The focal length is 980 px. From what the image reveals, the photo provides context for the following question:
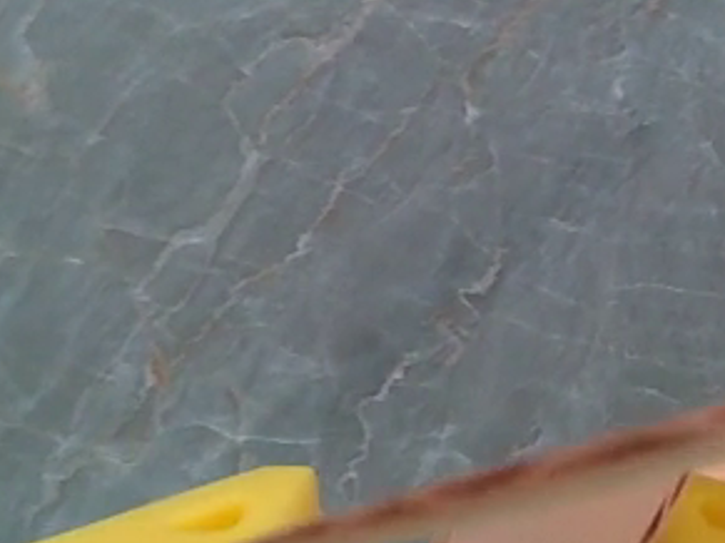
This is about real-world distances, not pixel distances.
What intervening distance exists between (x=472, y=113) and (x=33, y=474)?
0.418 feet

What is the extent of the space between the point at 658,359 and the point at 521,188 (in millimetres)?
51

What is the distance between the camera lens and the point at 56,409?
222mm

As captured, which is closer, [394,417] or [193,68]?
[394,417]

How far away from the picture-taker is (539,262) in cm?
22.9

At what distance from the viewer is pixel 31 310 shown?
22.9 centimetres

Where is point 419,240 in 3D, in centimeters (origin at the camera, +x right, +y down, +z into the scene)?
(1.4, -0.8, 23.1)

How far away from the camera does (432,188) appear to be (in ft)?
0.77

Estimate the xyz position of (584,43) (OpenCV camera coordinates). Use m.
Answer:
(0.058, -0.059, 0.247)

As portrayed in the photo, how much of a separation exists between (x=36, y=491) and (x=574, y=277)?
125 millimetres

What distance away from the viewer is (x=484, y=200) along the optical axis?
23.4 cm

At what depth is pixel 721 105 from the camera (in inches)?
9.44

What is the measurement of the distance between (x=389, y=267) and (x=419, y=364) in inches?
0.93

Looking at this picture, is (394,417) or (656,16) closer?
(394,417)

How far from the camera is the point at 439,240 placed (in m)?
0.23

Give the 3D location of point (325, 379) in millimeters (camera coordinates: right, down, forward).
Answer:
(-8, 23, 222)

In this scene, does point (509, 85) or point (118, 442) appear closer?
point (118, 442)

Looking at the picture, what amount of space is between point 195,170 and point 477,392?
0.279ft

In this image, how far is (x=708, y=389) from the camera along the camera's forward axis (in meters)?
0.22

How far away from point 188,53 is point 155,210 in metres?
0.04

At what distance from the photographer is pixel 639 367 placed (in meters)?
0.22
